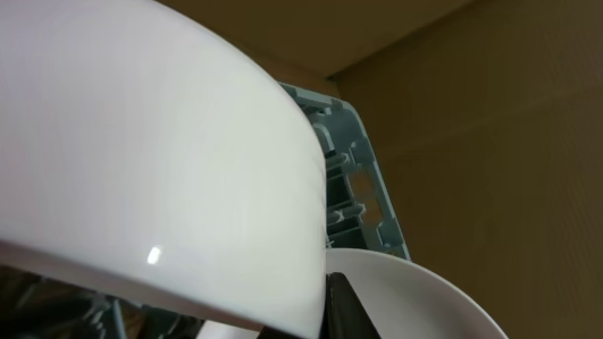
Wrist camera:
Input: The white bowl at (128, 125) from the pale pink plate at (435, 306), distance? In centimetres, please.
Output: approx. 17.2 cm
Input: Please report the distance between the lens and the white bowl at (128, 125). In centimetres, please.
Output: approx. 6.7 cm
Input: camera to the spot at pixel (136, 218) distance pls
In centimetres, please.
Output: approx. 6.3 cm
